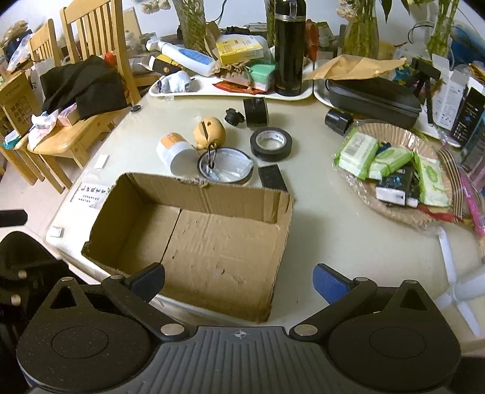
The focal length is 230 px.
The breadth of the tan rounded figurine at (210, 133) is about 6cm.
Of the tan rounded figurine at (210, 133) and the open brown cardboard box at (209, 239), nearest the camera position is the open brown cardboard box.
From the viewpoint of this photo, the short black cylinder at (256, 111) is 38cm away.
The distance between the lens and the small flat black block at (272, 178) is 33cm.
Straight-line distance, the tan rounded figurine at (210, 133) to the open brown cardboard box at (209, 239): 18cm.
